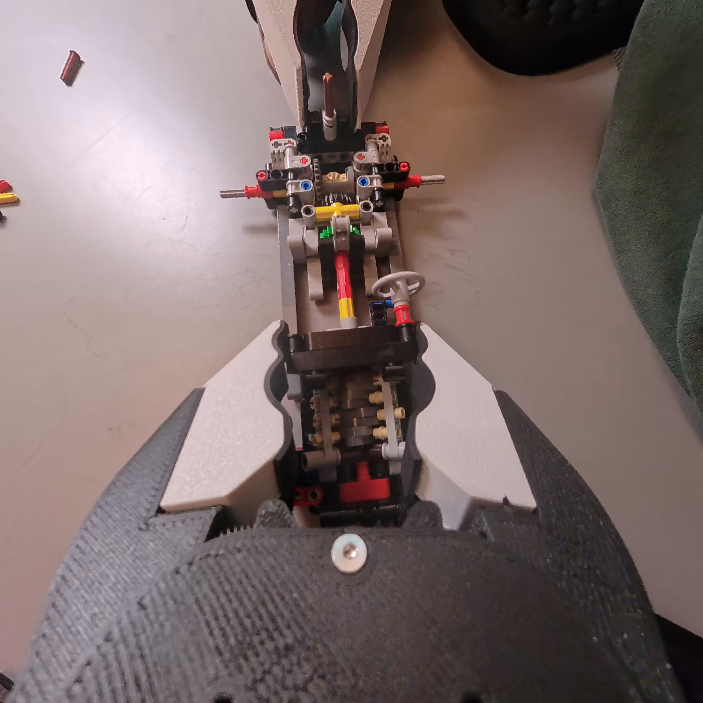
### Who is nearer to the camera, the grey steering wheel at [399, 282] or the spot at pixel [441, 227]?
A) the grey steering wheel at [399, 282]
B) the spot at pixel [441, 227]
A

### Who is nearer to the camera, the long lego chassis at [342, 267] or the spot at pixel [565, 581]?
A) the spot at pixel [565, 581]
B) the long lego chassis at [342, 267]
A

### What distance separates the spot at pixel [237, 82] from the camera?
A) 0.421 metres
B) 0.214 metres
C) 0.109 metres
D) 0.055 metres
B

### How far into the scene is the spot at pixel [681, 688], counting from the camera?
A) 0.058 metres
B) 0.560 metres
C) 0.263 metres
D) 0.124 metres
D

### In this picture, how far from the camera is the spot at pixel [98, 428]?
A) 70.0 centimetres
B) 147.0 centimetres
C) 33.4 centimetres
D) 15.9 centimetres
D

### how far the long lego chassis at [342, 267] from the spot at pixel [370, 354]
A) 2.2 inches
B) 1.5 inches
A

